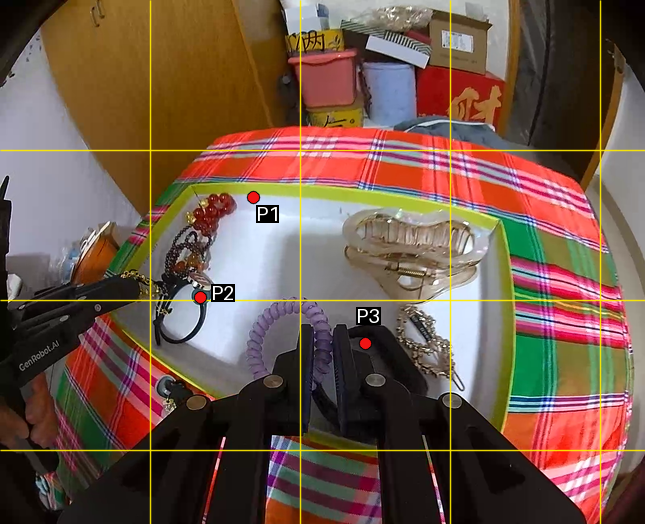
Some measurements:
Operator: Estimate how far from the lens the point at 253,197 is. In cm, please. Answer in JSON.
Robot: {"estimate_cm": 20.6}
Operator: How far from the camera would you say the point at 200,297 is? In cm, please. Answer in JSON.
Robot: {"estimate_cm": 16.4}
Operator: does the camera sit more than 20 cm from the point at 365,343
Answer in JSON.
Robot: {"estimate": false}
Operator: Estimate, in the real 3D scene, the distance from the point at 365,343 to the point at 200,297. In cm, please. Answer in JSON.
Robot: {"estimate_cm": 11.8}
